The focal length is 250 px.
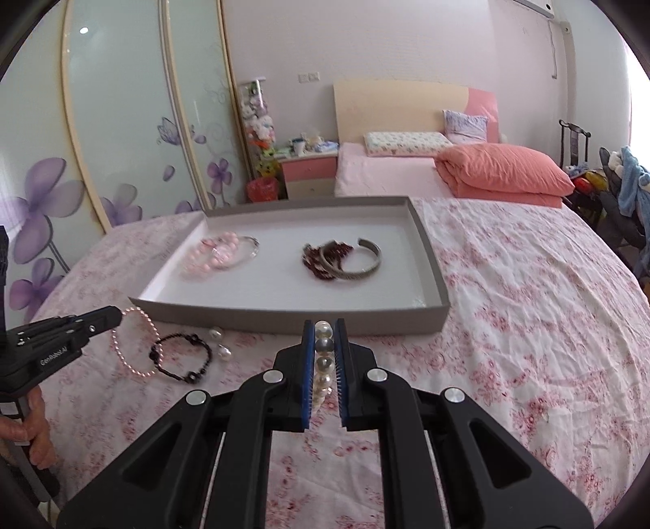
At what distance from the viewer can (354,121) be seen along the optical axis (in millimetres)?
1810

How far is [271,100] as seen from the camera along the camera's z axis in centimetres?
180.7

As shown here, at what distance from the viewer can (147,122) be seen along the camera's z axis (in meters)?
0.924

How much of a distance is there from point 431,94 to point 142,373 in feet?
7.574

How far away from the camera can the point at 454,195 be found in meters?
1.061

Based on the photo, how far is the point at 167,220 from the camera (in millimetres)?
460

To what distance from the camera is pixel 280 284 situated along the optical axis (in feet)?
0.847

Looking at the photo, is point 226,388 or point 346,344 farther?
point 226,388

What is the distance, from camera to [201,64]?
122.5 centimetres

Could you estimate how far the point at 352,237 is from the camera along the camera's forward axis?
312 millimetres

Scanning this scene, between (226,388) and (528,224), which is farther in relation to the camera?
(528,224)

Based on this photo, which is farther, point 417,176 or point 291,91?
point 291,91

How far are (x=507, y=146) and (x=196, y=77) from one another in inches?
78.22

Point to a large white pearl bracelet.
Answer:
[324,346]

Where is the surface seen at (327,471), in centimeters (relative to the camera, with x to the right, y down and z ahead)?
(0.2, 12.8, 11.6)

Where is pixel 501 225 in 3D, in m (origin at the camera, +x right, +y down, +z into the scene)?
(0.265, -0.057, 0.305)

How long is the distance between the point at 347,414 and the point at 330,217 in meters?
0.307

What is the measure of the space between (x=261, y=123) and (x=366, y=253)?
1.955 meters
